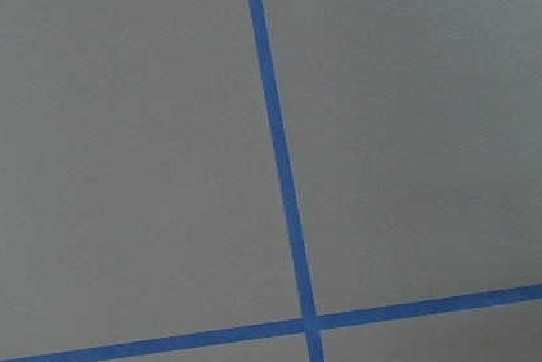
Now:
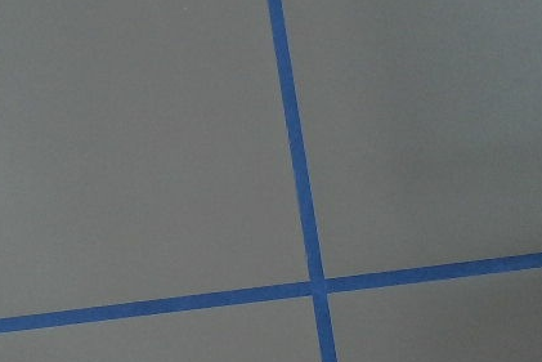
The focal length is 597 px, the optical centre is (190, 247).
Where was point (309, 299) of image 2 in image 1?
[302, 336]
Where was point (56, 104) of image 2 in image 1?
[52, 149]
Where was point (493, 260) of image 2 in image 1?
[483, 295]
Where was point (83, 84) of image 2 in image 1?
[78, 129]
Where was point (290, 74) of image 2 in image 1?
[279, 115]
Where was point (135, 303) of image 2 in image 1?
[132, 342]
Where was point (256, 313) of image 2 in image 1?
[251, 351]
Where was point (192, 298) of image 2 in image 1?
[187, 336]
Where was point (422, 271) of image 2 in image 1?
[413, 306]
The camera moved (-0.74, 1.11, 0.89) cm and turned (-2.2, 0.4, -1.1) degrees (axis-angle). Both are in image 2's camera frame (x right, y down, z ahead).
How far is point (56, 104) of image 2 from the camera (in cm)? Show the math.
In image 1: (52, 149)
Lens distortion: small
With the camera's turn undone = (52, 149) rotated by (2.2, -0.4, 1.1) degrees = (49, 122)
Disparity in y = 122 - 104 = 18 px
Pixels from centre = 122 - 247 = -125 px
Depth = (focal length * move down - pixels from centre * move ahead) / disparity = (597 * 1.11 - (-125) * 0.89) / 18 = (662.67 - (-111.25)) / 18 = 773.92 / 18 = 43.0 cm
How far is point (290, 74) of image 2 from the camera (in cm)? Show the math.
In image 1: (279, 115)
Lens distortion: small
With the camera's turn undone = (279, 115) rotated by (2.2, -0.4, 1.1) degrees = (278, 93)
Disparity in y = 93 - 74 = 19 px
Pixels from centre = 93 - 247 = -154 px
Depth = (focal length * move down - pixels from centre * move ahead) / disparity = (597 * 1.11 - (-154) * 0.89) / 19 = (662.67 - (-137.06)) / 19 = 799.73 / 19 = 42.1 cm
